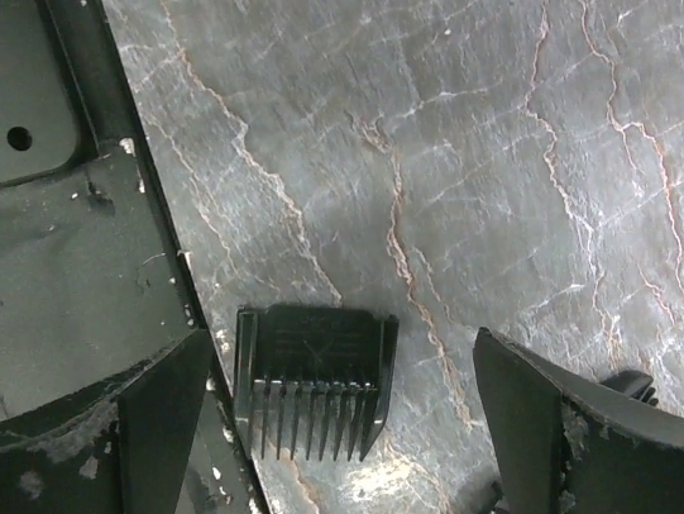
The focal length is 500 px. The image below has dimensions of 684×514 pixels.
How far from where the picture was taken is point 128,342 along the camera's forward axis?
5.93 inches

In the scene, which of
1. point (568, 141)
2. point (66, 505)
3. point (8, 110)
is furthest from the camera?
point (568, 141)

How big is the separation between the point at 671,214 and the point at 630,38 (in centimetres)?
5.9

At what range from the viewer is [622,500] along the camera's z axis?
7.0cm

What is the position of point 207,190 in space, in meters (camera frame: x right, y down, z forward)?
(-0.040, -0.020, 0.148)

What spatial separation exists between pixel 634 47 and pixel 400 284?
4.13 inches

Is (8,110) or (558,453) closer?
(558,453)

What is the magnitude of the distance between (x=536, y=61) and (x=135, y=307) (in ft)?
0.472

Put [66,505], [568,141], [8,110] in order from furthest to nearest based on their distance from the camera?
[568,141]
[8,110]
[66,505]

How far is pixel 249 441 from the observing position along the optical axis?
0.524 ft

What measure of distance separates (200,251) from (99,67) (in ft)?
0.189

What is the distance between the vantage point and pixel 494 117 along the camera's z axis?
0.506ft

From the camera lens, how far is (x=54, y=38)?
5.23 inches

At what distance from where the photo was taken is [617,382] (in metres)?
0.169

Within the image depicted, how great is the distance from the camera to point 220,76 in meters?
0.143

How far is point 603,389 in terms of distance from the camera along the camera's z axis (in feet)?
0.316

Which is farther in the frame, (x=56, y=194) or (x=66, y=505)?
(x=56, y=194)

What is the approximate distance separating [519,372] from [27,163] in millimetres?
136

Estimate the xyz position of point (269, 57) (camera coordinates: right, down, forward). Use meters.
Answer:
(-0.021, -0.057, 0.144)

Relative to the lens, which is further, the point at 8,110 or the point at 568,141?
the point at 568,141

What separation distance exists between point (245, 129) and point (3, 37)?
0.208 feet

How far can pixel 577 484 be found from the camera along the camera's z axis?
0.084 meters

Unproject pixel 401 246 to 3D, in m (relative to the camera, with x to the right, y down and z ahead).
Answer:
(0.019, -0.003, 0.157)
